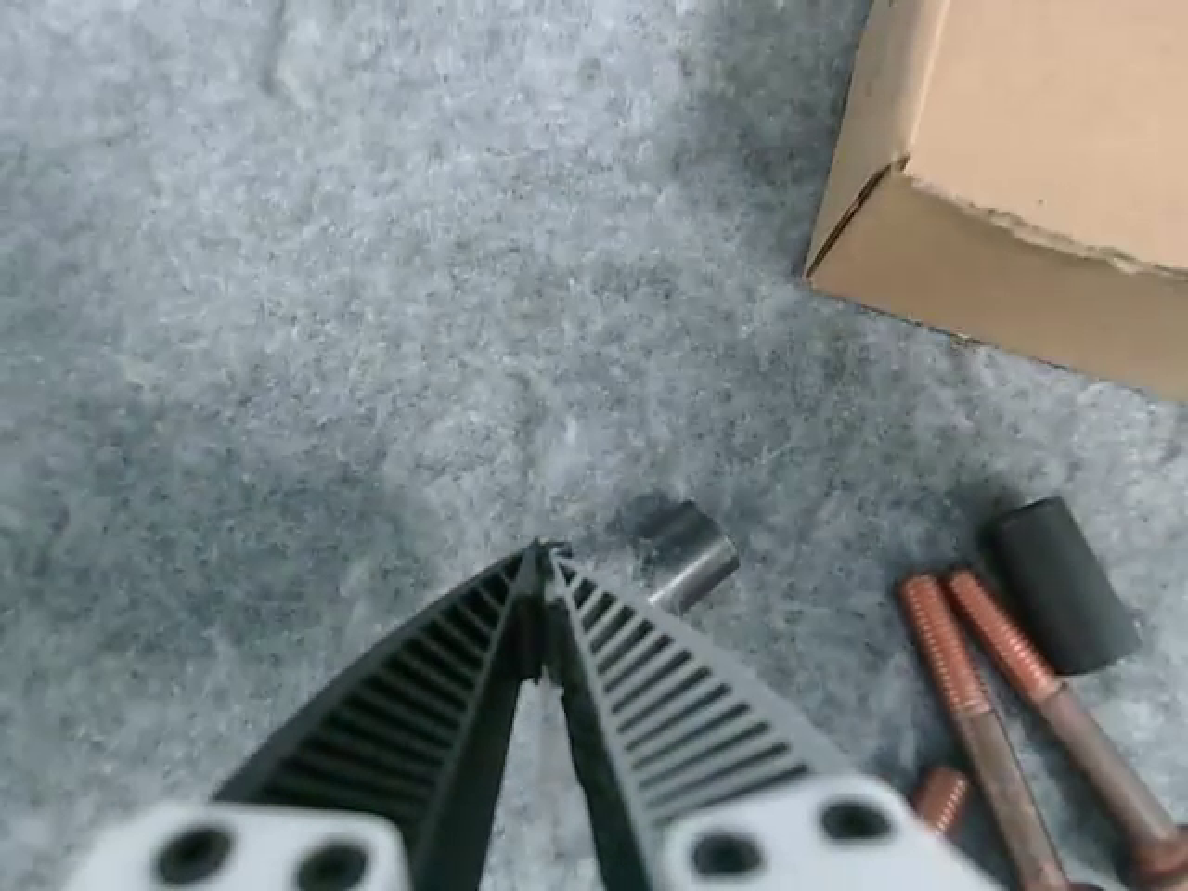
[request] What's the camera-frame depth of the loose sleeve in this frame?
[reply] Roughly 16.0 cm.
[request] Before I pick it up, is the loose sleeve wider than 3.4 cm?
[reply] No.
